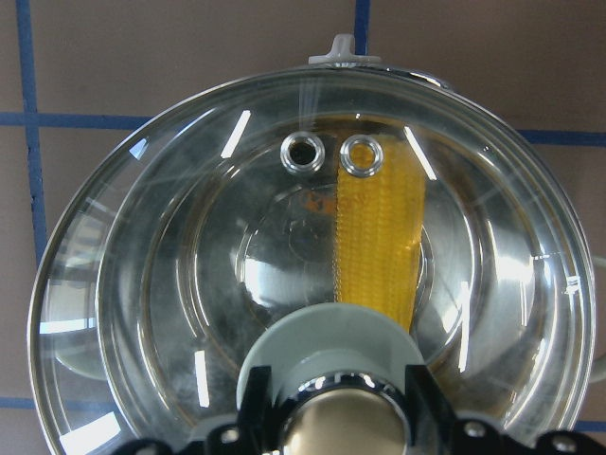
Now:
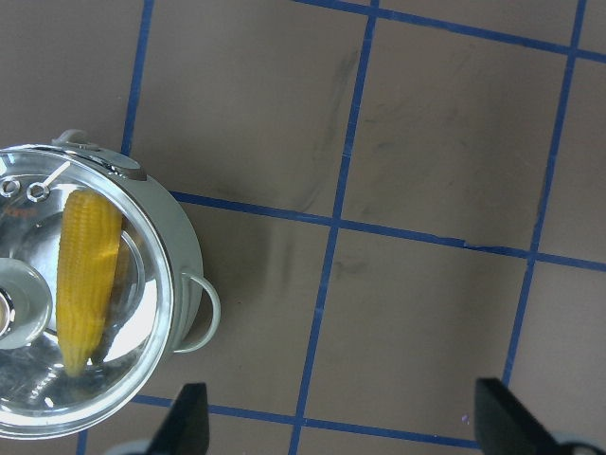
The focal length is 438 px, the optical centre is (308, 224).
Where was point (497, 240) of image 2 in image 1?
out of view
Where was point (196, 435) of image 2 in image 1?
on the gripper
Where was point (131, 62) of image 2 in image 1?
out of view
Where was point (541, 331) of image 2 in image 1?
out of view
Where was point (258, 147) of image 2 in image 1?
[562, 37]
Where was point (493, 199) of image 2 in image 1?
out of view
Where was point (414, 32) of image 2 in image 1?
out of view
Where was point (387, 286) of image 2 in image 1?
out of view
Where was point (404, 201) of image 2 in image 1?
out of view
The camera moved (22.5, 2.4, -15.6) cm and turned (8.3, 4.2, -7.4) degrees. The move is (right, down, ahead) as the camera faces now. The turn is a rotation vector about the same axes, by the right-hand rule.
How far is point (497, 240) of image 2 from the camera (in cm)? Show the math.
Match in image 1: out of view, so can't triangulate
Depth by eye ≈ 51.2 cm
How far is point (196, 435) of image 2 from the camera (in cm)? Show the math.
Match in image 1: it moves with the camera, so can't triangulate
Depth by eye ≈ 13.0 cm
